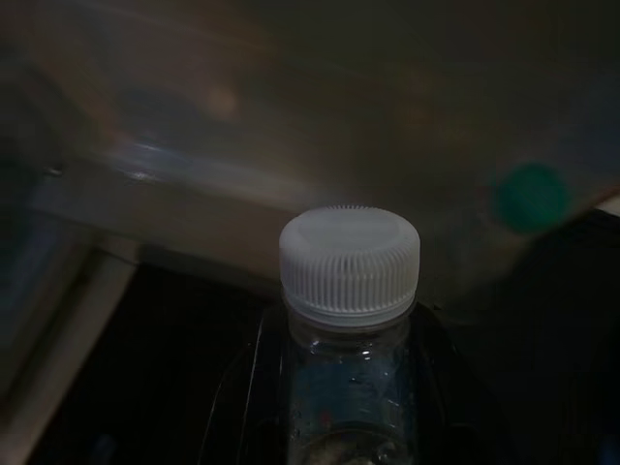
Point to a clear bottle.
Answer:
[351,281]

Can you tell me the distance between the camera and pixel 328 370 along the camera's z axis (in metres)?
0.074

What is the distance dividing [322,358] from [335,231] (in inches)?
0.98

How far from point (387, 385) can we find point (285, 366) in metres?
0.020

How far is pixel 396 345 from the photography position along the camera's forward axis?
7.6 cm

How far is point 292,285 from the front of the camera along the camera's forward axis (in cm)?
7.4

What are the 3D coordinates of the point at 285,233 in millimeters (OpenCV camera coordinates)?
(-5, 1, 78)

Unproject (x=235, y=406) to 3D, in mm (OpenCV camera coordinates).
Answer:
(-13, 30, 66)

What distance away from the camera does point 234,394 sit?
0.068 m

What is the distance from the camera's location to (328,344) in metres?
0.074

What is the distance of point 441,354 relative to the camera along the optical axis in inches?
2.90

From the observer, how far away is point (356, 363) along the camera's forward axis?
0.242ft

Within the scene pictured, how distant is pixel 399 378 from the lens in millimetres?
75
